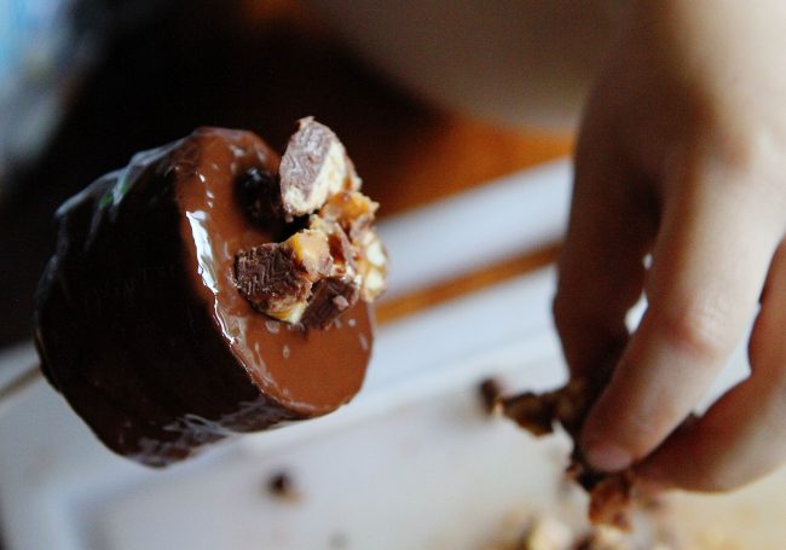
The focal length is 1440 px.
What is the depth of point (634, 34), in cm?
25.0
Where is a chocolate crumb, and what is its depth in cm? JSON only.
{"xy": [270, 278], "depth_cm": 20.9}
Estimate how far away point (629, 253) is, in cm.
26.3
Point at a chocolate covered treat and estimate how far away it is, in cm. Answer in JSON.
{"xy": [212, 290], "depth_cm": 20.6}
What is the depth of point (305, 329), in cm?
22.0
